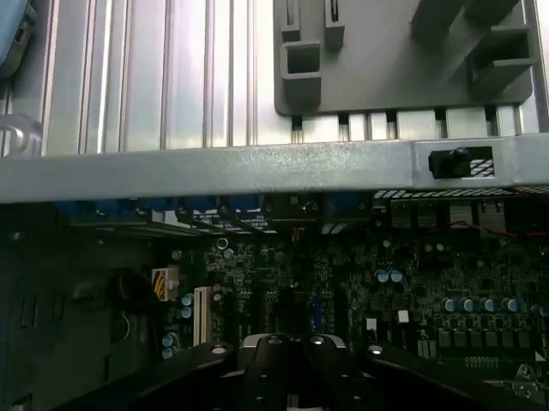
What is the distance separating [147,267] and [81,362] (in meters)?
0.084

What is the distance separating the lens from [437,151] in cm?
10.8

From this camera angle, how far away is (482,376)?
0.753ft

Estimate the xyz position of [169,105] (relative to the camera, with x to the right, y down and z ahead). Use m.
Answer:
(-0.096, -0.095, 0.308)

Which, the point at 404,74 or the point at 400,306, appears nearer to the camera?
the point at 400,306

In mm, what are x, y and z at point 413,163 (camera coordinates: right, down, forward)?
(45, -15, 108)

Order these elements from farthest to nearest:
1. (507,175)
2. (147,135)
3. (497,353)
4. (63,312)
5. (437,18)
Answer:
(147,135) > (437,18) > (497,353) > (63,312) > (507,175)

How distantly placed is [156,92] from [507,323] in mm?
340

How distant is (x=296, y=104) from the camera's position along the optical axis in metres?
0.289

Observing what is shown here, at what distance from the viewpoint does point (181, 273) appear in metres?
0.264

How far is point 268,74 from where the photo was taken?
302mm

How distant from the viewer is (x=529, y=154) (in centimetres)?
10.4

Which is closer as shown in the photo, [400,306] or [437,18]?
[400,306]

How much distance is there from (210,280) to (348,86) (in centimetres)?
19.7

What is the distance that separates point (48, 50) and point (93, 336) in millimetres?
294

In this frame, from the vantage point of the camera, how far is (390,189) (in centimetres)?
10.8

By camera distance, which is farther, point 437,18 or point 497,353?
point 437,18

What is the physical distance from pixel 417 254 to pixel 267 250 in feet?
0.363

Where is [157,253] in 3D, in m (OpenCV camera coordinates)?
(-0.093, 0.035, 0.268)

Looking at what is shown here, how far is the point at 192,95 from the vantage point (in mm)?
307

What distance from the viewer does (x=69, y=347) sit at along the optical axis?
172 millimetres

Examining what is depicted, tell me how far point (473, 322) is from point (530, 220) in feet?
0.273

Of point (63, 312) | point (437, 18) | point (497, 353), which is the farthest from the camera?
point (437, 18)
